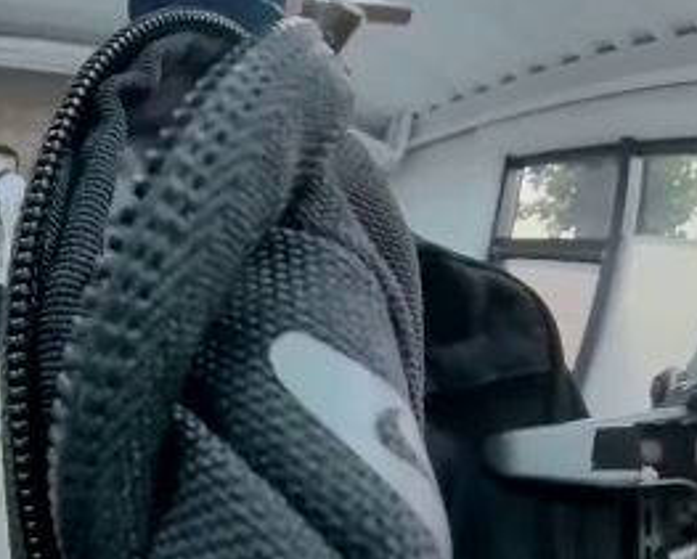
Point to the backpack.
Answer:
(237, 552)

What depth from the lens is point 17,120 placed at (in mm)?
2431

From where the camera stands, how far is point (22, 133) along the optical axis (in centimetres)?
245.3

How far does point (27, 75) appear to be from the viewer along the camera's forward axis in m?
2.477

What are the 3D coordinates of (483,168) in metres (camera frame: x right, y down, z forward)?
(0.972, -0.806, 3.203)

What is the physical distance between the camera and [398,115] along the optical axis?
3.724 m

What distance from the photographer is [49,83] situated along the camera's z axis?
256.6 centimetres

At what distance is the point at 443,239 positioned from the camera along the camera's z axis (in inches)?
129.90

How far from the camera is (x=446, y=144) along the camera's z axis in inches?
138.55

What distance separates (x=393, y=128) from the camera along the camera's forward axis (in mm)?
3796
